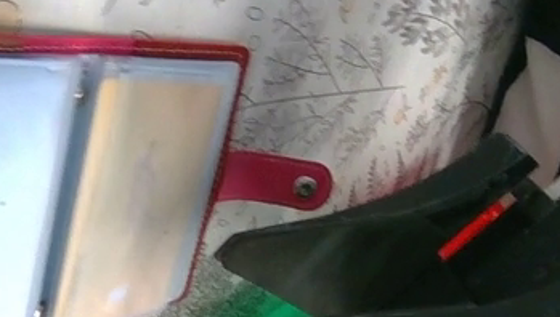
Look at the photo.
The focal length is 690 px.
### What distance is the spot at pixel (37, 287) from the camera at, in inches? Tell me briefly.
The depth of the spot at pixel (37, 287) is 7.7 in.

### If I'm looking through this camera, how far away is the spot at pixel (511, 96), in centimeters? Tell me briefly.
The z-distance from the camera to the spot at pixel (511, 96) is 50.4 cm.

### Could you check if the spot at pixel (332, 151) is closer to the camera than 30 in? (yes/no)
Yes.

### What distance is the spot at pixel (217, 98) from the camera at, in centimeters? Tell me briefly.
The camera is separated from the spot at pixel (217, 98) by 23.7 cm.

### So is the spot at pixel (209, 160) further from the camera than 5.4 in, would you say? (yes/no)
Yes.

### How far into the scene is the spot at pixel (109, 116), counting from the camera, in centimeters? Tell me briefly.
The distance between the lens and the spot at pixel (109, 116) is 19.6 cm.

